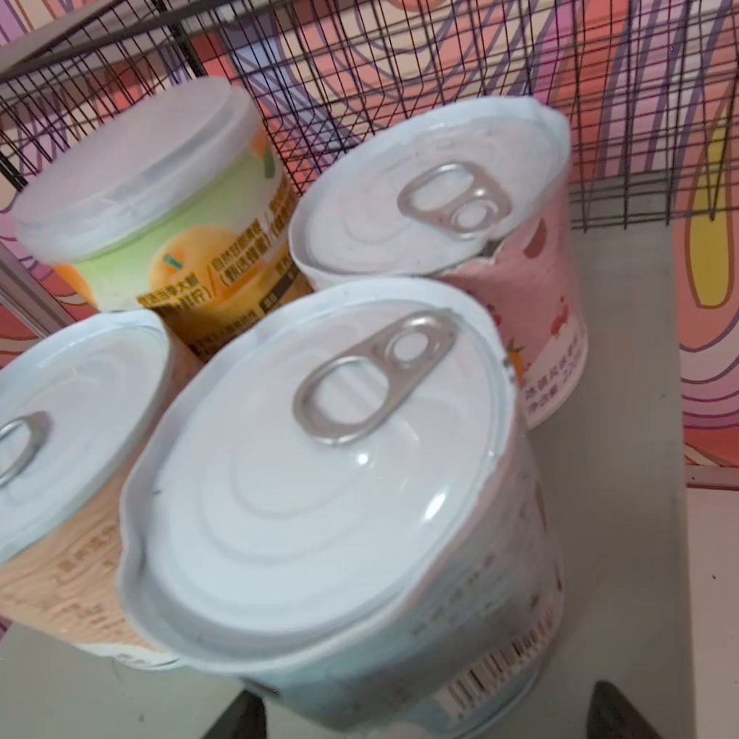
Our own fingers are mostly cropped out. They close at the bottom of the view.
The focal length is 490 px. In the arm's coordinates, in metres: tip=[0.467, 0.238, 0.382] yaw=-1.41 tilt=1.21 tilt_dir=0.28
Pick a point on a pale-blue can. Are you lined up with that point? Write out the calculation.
Pale-blue can: pixel (337, 512)
Spot straight below the gripper: (412, 710)
Error right in the image ~ 0.002 m
Error up in the image ~ 0.015 m
Image right, in the arm's axes = (cos(yaw), sin(yaw)) = (cos(-1.41), sin(-1.41)) = (0.160, -0.987)
Image up, in the arm's axes = (-sin(yaw), cos(yaw)) = (0.987, 0.160)
Move = error right * image right + error up * image up = 0.002 * (0.160, -0.987) + 0.015 * (0.987, 0.160) = (0.015, 0.000) m
New position = tip + move = (0.467, 0.238) + (0.015, 0.000) = (0.482, 0.238) m
Distance to move = sqrt(0.015**2 + 0.000**2) = 0.015 m
Lined up (within 0.02 m)? 0.015 < 0.02, so yes
